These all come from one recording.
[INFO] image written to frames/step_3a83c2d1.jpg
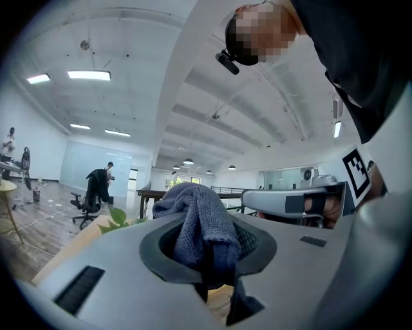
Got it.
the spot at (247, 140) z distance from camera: 4.6 m.
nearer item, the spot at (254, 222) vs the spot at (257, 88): The spot at (254, 222).
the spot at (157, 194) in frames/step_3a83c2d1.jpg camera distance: 0.9 m.
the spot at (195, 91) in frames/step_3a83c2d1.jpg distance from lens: 2.3 m.
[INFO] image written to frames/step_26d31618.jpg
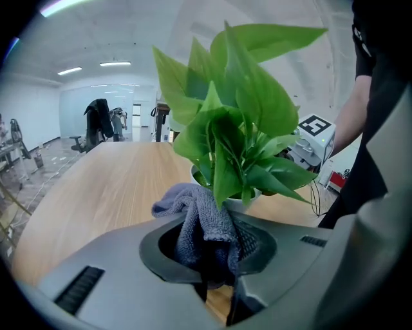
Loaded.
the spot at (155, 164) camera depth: 0.3 m.
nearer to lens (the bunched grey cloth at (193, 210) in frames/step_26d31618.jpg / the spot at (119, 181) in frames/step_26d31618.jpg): The bunched grey cloth at (193, 210) in frames/step_26d31618.jpg.
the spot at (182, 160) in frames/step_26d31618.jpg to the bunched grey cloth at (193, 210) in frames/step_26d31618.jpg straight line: 0.3 m.
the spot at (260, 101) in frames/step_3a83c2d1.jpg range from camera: 2.3 m.
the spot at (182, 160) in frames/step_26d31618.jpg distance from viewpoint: 0.4 m.
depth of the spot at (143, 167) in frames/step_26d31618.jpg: 0.3 m.
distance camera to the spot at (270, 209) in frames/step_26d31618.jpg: 0.2 m.
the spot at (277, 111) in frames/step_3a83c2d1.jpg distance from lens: 2.5 m.
